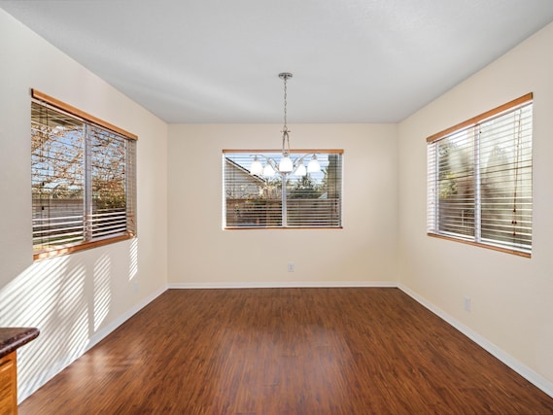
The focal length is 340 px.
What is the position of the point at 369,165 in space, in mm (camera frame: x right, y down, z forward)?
(1476, -660, 5257)

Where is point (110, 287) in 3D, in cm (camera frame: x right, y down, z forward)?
(-174, 84, 359)

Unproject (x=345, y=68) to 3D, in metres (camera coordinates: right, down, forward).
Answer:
(0.64, -1.29, 3.10)

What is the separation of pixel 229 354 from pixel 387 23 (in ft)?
9.58

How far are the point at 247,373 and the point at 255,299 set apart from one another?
2.00 m

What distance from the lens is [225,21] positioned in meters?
2.33

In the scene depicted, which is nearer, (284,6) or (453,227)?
(284,6)

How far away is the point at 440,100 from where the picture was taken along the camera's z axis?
3.91 metres

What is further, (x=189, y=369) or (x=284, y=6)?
(x=189, y=369)

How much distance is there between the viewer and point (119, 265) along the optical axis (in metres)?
3.79

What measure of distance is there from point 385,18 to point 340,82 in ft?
3.90

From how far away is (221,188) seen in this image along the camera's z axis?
17.3 feet

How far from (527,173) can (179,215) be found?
4439 millimetres

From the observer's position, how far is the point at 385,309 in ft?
13.6

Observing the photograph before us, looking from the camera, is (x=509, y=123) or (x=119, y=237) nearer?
(x=509, y=123)

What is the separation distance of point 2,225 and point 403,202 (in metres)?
4.65

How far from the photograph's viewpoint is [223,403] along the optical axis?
7.43 ft

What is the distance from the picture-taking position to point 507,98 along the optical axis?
9.03ft

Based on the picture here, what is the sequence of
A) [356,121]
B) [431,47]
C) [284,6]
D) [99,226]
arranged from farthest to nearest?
[356,121], [99,226], [431,47], [284,6]

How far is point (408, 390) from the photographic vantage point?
2.37 metres

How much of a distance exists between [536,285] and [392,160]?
3.12 meters

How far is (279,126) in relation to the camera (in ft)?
17.3

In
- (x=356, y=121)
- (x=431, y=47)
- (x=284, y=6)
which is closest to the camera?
(x=284, y=6)
